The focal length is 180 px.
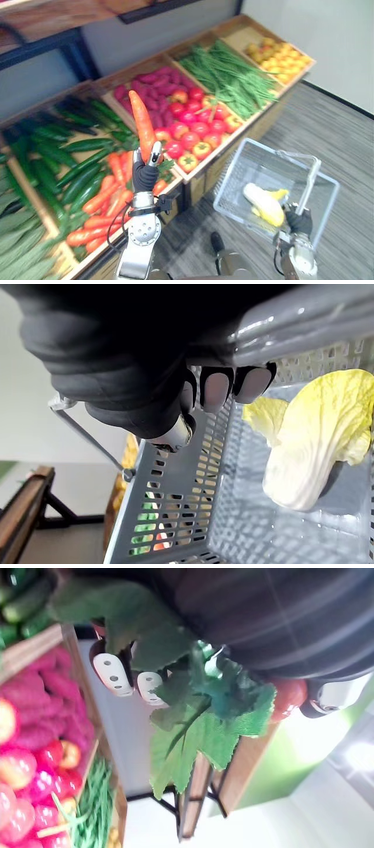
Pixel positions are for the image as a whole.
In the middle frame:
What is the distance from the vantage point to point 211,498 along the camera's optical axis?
31.4 centimetres

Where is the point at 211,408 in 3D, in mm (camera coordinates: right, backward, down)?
(19, -115, -15)

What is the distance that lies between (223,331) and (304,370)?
244mm

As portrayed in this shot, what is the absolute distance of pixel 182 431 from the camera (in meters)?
0.104

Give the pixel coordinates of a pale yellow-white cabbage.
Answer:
(316, 444)

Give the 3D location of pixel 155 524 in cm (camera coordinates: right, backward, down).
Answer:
(-3.9, -25.7, 13.8)

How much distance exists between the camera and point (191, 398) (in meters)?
0.101

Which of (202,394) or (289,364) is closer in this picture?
(202,394)

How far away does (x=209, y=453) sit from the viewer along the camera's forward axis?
30.8 centimetres

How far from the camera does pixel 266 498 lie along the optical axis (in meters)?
0.265

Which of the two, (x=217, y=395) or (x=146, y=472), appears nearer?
(x=217, y=395)

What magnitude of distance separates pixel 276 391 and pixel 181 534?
268mm

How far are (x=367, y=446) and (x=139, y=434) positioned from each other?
22.7 cm

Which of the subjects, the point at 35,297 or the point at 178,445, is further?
the point at 178,445

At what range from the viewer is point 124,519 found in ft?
0.694

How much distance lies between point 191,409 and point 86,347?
0.230ft

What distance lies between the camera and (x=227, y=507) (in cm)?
30.3

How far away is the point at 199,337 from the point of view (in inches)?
2.49
